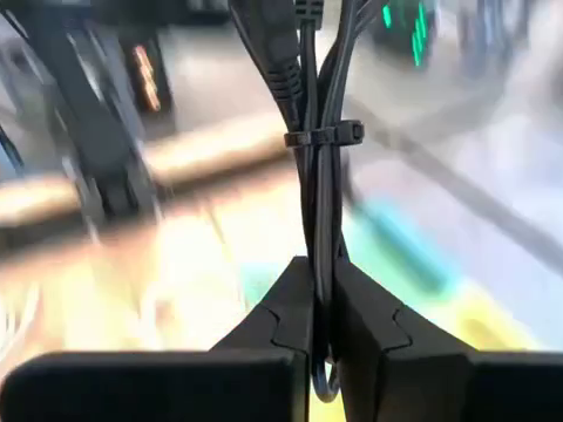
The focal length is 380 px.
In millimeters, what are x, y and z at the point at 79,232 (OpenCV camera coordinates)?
(-334, 36, 630)

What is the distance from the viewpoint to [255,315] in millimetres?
71

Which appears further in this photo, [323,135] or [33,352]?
[33,352]

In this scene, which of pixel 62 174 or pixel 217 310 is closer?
pixel 217 310

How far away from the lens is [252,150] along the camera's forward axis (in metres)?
0.793

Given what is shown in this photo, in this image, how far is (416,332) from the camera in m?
0.065

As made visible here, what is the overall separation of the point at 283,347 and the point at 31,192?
797mm

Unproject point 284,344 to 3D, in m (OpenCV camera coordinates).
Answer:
(0.000, 0.021, 0.061)

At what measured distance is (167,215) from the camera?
2.200 ft

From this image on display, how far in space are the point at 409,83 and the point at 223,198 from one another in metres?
2.692

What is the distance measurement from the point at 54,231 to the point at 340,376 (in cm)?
64.9

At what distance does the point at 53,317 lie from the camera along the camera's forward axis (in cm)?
52.1

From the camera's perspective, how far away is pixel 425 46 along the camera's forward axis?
11.023ft

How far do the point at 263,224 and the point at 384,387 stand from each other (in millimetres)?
593

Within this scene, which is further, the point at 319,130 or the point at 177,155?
the point at 177,155

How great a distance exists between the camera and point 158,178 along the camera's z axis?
0.722 metres

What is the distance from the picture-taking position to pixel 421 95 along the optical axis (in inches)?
109.52

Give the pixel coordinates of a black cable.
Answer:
(323, 211)
